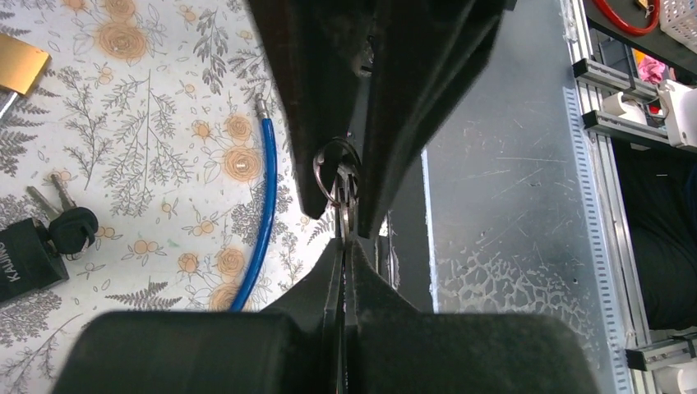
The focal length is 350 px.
Q: After turning this image 90 degrees to the right, is the black padlock located at (x=25, y=264) in the top or bottom half?
A: top
Q: As a diptych made by cutting this image in two, which panel shows the black padlock located at (x=25, y=264), left or right?
A: left
